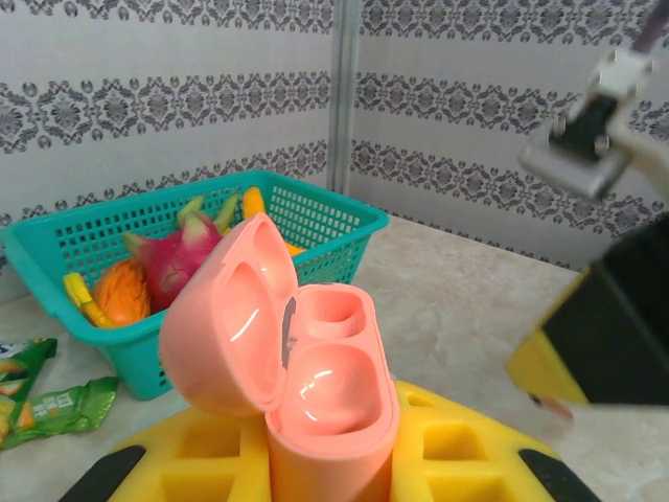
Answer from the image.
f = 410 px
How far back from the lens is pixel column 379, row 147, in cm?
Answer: It's about 84 centimetres away.
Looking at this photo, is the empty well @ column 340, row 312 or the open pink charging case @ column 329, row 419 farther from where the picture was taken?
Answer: Looks like the empty well.
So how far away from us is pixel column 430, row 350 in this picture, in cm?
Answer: Close to 44 centimetres.
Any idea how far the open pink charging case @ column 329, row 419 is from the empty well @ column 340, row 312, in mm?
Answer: I get 40 millimetres.
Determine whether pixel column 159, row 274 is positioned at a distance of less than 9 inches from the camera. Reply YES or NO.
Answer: NO
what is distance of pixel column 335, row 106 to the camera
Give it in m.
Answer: Depth: 0.84 metres.
